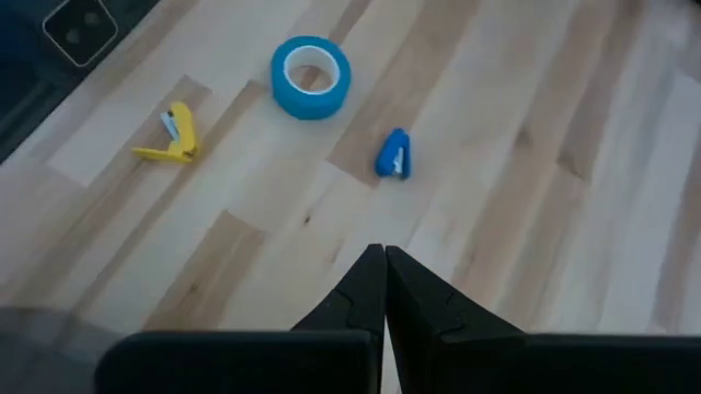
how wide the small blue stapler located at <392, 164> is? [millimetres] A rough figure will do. 26 millimetres
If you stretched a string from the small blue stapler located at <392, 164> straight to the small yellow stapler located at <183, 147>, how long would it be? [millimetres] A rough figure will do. 154 millimetres
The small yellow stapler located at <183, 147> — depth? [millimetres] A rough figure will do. 254 millimetres
